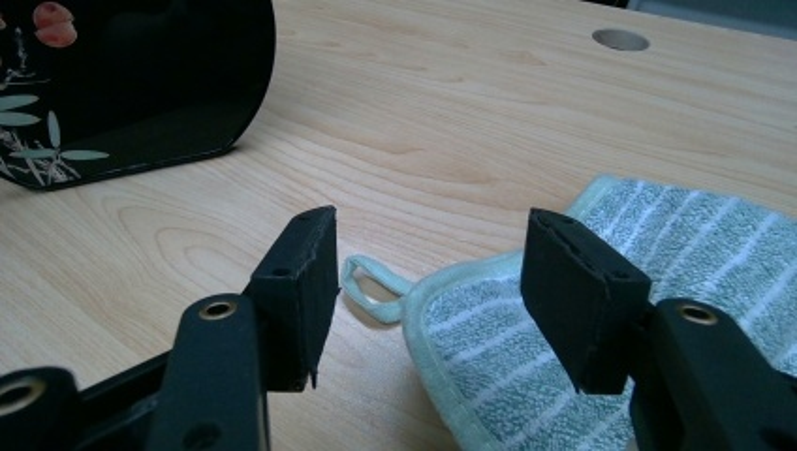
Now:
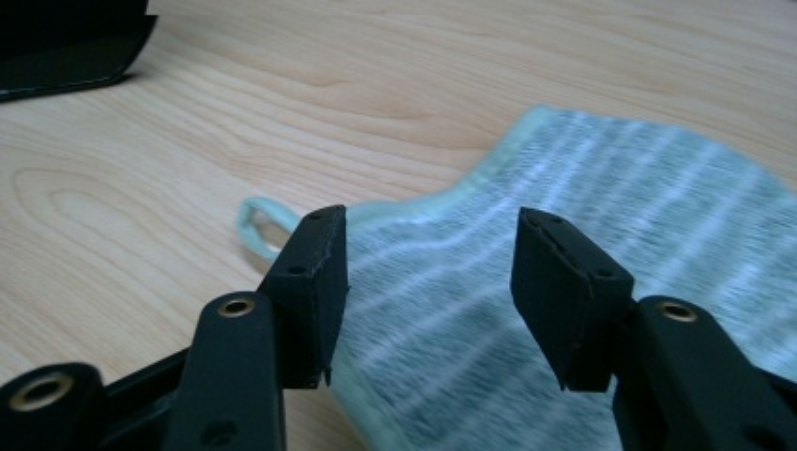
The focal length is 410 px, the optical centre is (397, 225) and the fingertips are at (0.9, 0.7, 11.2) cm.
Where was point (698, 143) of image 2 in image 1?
[757, 213]
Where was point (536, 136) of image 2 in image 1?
[602, 203]
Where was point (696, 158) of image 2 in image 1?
[757, 227]
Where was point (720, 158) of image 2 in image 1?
[780, 227]
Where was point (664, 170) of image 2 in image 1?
[726, 237]
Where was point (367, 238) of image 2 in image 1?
[463, 295]
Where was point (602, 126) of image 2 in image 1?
[662, 194]
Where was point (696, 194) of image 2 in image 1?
[758, 260]
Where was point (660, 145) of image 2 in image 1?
[720, 214]
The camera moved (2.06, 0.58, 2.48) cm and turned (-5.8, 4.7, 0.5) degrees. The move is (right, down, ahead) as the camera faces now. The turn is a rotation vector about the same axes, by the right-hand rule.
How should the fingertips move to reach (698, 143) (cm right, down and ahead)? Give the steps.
Same point in image 1: (757, 213)
Lens distortion: small
With the camera's turn undone = (757, 213) rotated by (5.8, -4.7, -0.5) degrees = (704, 170)
Parallax in y = 170 - 143 = 27 px
Pixels from centre = 170 - 225 = -55 px
Depth = (focal length * move down - pixels from centre * move ahead) / parallax = (410 * 0.58 - (-55) * 2.48) / 27 = (237.8 - (-136.4)) / 27 = 374.2 / 27 = 13.9 cm
Right of the camera = (x - centre x) * depth / focal length = (698 - 397) * 13.9 / 410 = 10.2 cm
Down from the camera = (y - centre y) * depth / focal length = (143 - 225) * 13.9 / 410 = -2.8 cm
Offset = (right, down, depth) - fingertips = (10.2, -2.8, 13.9) - (0.9, 0.7, 11.2) = (9.3, -3.5, 2.7) cm
Between the fingers? no
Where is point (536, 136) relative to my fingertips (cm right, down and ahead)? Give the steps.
Same point in image 1: (602, 203)
Lens distortion: small
With the camera's turn undone = (602, 203) rotated by (5.8, -4.7, -0.5) degrees = (563, 161)
Parallax in x = 563 - 536 = 27 px
Pixels from centre = 563 - 397 = 166 px
Depth = (focal length * move right - pixels from centre * move ahead) / parallax = (410 * 2.06 - 166 * 2.48) / 27 = (844.6 - 411.68) / 27 = 432.92 / 27 = 16.0 cm
Right of the camera = (x - centre x) * depth / focal length = (536 - 397) * 16.0 / 410 = 5.4 cm
Down from the camera = (y - centre y) * depth / focal length = (136 - 225) * 16.0 / 410 = -3.5 cm
Offset = (right, down, depth) - fingertips = (5.4, -3.5, 16.0) - (0.9, 0.7, 11.2) = (4.5, -4.2, 4.8) cm
Between the fingers? no
